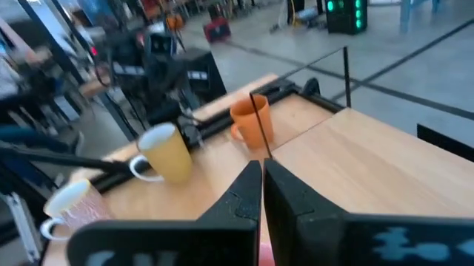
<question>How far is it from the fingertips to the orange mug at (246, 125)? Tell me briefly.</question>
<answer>approx 42.1cm</answer>
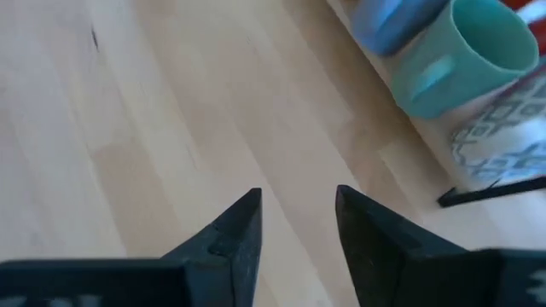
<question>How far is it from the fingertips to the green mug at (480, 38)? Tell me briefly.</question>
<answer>approx 29.1cm</answer>
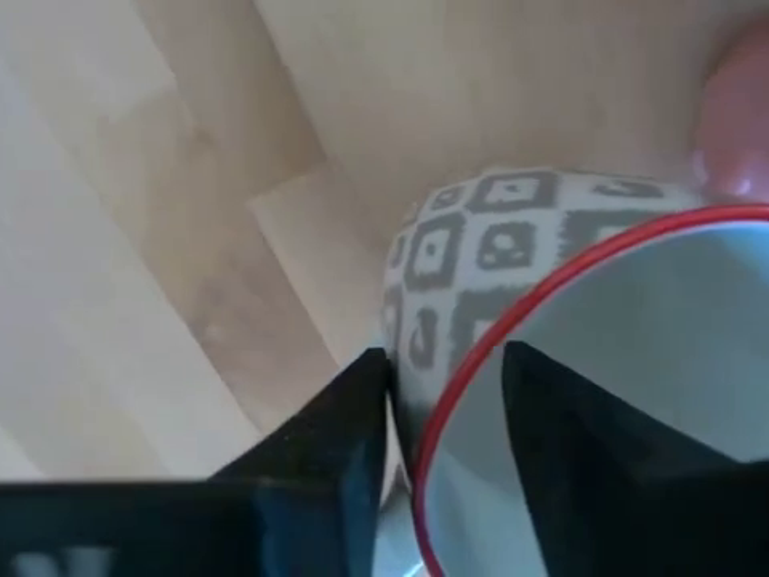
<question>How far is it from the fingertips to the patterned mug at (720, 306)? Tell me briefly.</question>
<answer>approx 6.7cm</answer>
